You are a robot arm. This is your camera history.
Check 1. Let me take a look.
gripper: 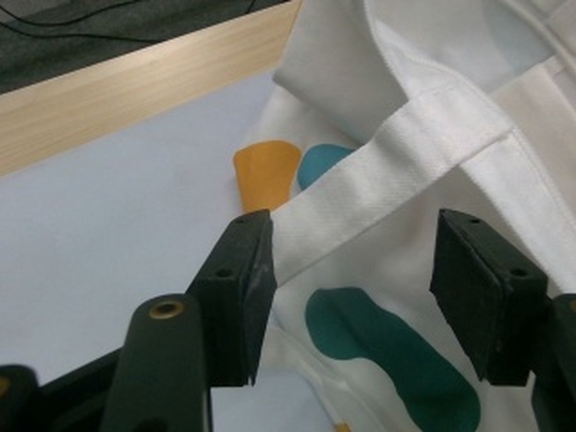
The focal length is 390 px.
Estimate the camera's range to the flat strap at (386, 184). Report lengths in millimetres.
107 mm

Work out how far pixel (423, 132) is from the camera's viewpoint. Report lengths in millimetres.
109 mm

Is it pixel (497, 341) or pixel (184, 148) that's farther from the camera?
pixel (184, 148)

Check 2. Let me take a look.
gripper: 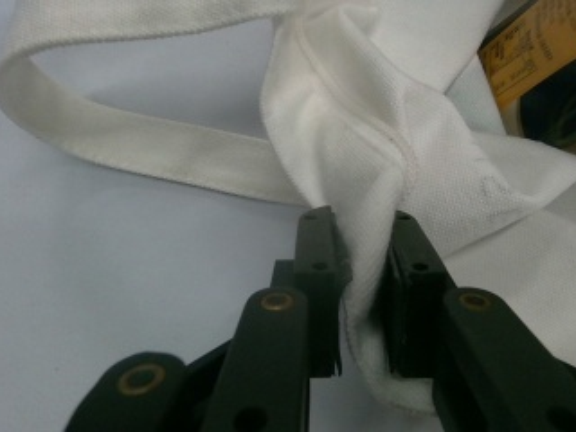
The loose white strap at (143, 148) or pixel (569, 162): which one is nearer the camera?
pixel (569, 162)

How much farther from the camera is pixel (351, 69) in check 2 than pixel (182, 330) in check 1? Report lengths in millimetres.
33 mm

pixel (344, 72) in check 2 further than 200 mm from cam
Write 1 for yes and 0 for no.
0

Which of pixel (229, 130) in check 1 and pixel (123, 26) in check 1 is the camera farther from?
pixel (123, 26) in check 1

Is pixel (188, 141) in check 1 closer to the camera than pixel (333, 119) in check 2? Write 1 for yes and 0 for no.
0

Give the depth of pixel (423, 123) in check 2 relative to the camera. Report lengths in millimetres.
94 mm

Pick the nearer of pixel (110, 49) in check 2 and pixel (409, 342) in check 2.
pixel (409, 342) in check 2

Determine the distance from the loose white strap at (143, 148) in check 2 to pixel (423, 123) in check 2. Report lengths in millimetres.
97 mm

